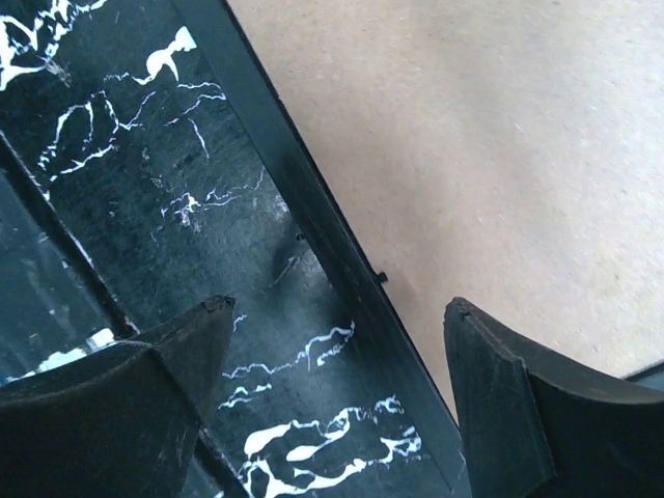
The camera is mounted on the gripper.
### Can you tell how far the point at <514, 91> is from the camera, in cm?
15.7 cm, roughly.

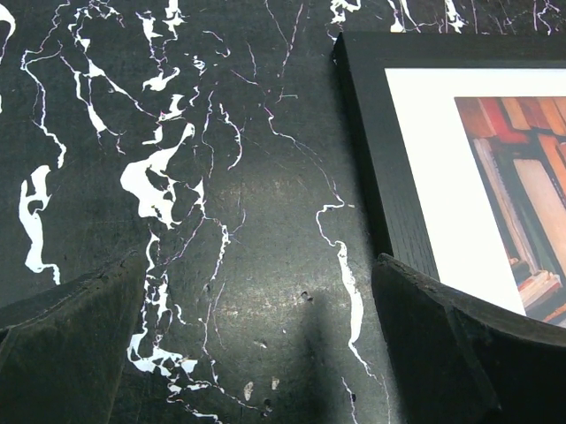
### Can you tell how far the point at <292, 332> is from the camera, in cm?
17.3 cm, roughly.

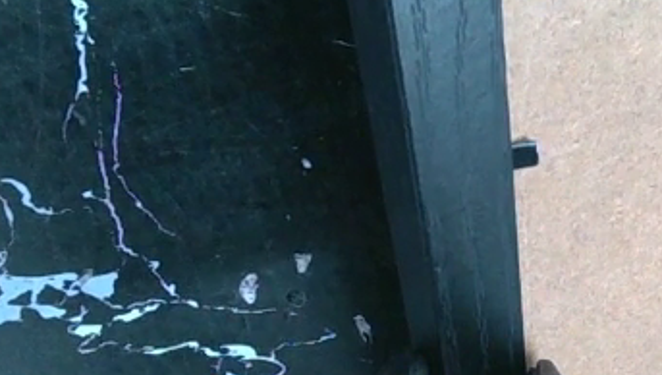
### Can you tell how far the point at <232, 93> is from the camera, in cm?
15.1 cm, roughly.

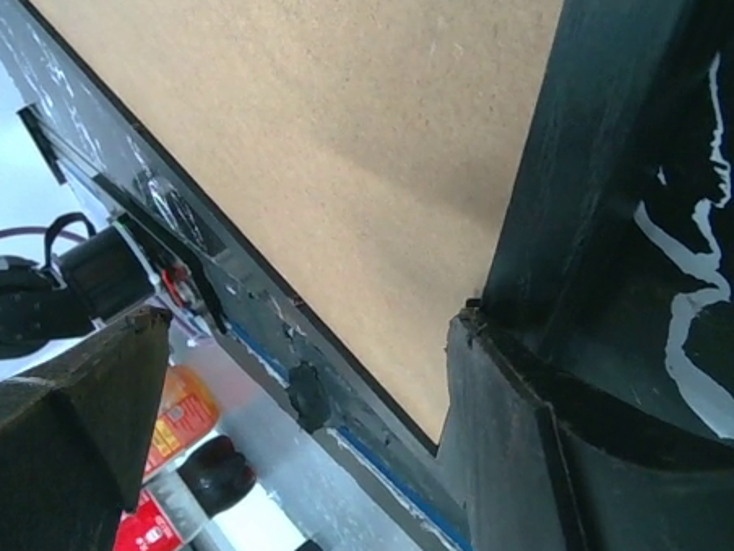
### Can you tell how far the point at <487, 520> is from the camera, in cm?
11.3 cm, roughly.

